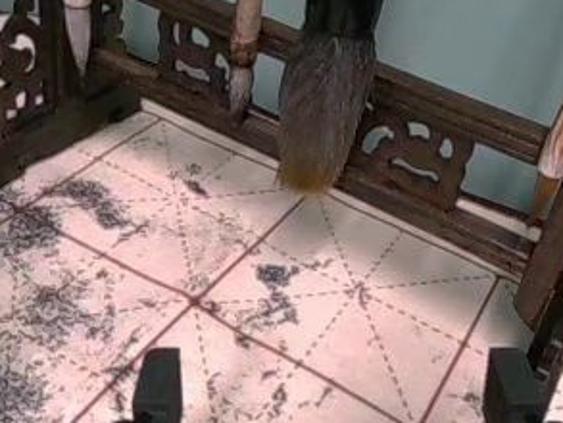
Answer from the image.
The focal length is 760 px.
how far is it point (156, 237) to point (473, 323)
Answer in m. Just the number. 0.142
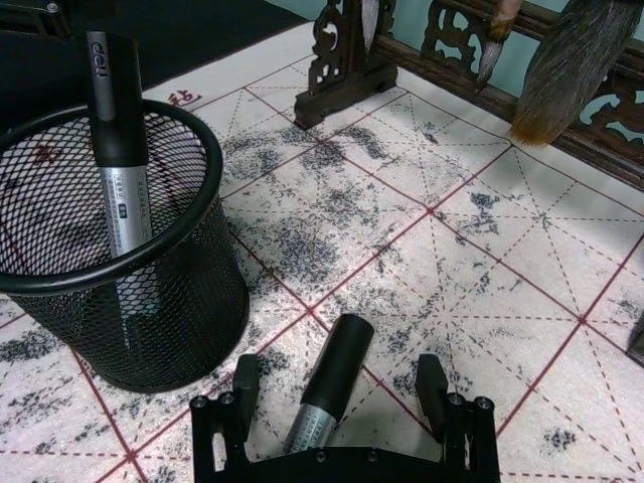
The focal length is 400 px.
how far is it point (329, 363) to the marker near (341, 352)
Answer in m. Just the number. 0.007
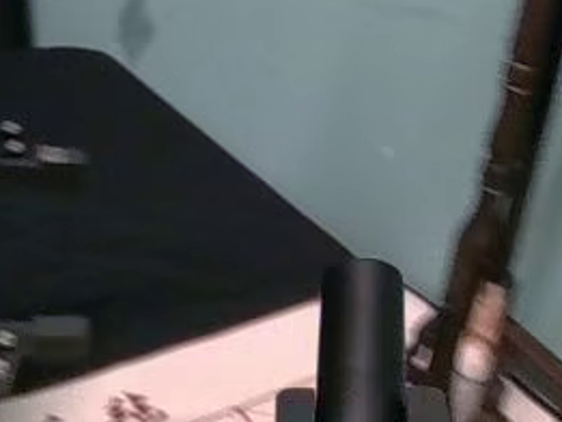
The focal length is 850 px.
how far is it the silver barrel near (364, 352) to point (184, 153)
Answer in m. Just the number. 0.571
